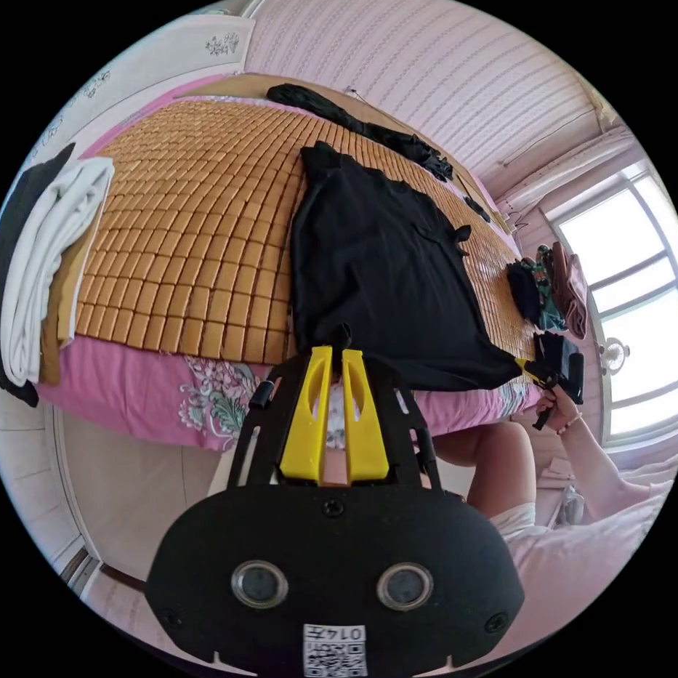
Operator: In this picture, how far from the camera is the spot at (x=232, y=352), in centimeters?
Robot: 22.9 centimeters
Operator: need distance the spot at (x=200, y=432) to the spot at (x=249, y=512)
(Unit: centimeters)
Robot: 22.6 centimeters
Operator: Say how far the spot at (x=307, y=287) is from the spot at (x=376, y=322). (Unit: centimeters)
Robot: 11.7 centimeters
